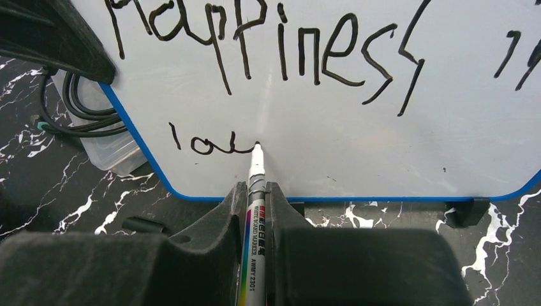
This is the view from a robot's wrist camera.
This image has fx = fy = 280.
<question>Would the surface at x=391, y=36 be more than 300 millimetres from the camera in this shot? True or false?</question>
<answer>false</answer>
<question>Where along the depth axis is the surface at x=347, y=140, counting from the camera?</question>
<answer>Depth: 186 millimetres.</answer>
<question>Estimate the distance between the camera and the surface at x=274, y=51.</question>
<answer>It's 143 millimetres away.</answer>
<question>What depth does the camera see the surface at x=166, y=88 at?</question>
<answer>It's roughly 164 millimetres from the lens.</answer>
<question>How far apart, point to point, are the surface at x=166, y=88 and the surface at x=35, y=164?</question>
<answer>approx 262 millimetres</answer>
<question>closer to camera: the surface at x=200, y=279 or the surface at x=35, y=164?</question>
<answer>The surface at x=200, y=279 is nearer.</answer>
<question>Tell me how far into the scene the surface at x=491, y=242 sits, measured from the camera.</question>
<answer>Roughly 236 millimetres.</answer>
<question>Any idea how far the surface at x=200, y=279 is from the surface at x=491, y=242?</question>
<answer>I get 279 millimetres.</answer>
